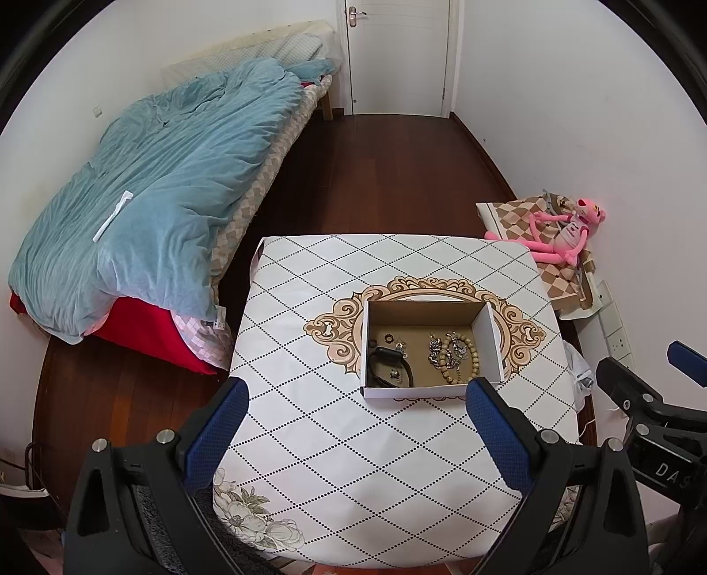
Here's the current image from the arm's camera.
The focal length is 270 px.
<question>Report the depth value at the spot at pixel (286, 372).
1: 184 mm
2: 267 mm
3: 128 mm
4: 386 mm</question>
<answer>4</answer>
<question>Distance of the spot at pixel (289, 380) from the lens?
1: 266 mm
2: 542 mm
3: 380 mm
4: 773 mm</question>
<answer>3</answer>
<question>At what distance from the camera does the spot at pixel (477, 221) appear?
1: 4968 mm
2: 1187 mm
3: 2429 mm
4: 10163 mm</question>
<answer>2</answer>
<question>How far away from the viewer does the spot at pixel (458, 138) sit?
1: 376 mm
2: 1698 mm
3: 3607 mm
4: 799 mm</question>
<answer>2</answer>
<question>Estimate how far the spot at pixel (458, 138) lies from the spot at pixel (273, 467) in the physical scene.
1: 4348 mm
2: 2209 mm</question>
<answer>2</answer>
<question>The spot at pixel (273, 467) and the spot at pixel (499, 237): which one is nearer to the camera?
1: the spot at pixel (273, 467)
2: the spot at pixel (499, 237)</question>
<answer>1</answer>
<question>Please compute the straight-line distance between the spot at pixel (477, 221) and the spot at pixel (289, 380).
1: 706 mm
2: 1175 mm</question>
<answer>2</answer>
